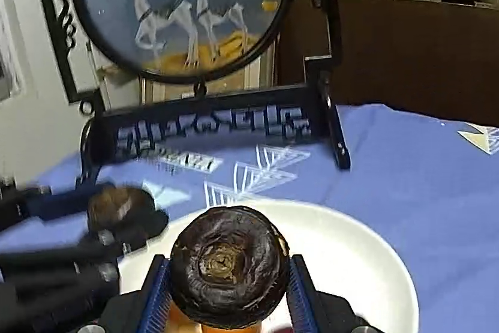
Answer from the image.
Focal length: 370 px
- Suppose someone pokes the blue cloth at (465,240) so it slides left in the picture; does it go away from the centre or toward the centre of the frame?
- toward the centre
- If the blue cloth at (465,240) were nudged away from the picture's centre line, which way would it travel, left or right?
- right
